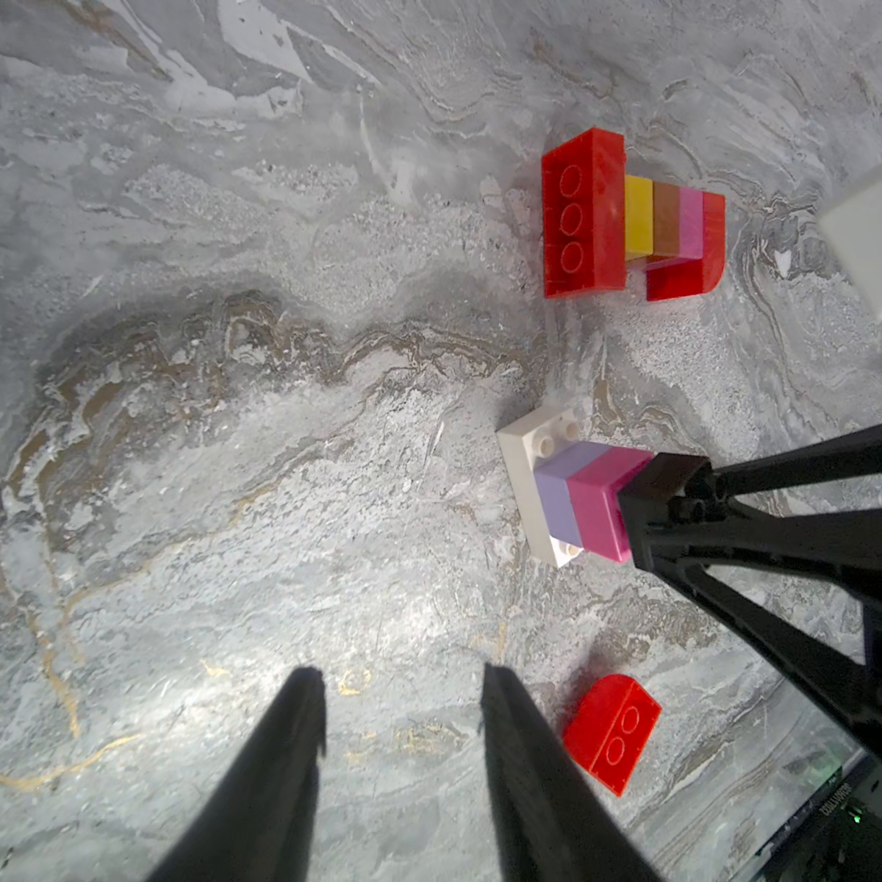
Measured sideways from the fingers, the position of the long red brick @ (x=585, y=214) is 3 inches to the right.
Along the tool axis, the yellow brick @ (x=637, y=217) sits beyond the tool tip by 7 inches.
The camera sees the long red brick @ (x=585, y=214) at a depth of 9 inches.
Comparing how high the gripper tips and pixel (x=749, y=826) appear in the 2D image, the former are higher.
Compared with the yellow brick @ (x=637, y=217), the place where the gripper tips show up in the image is lower.
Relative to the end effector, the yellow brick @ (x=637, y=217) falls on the right.
